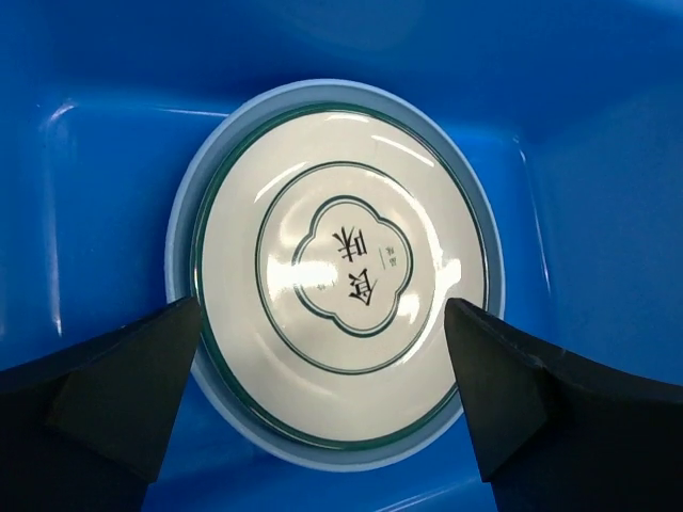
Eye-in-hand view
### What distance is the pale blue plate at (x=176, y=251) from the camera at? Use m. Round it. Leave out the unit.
0.18

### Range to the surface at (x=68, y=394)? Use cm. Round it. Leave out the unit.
8

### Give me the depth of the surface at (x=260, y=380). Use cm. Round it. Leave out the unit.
19

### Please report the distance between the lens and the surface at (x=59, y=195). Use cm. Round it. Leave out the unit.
19

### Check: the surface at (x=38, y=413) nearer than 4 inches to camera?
yes

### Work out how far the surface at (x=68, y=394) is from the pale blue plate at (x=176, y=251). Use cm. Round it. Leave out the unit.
11

